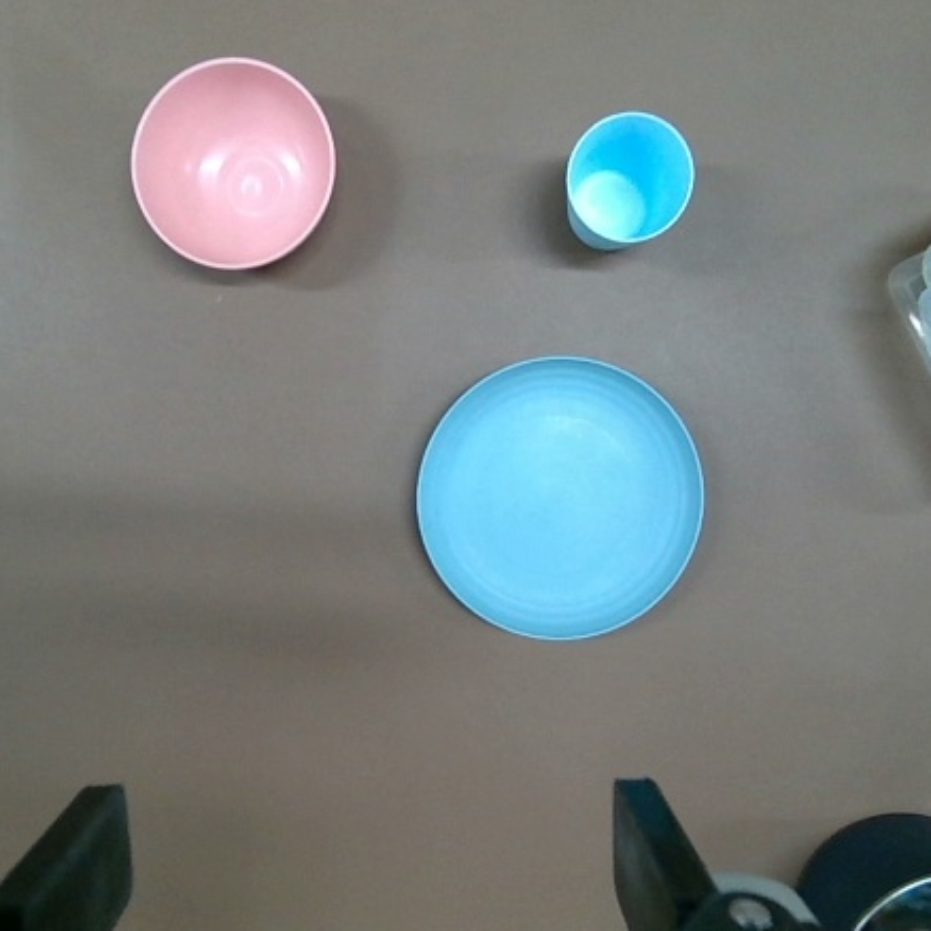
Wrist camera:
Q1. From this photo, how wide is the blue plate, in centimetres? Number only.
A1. 20.4

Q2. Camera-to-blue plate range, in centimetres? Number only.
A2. 59.5

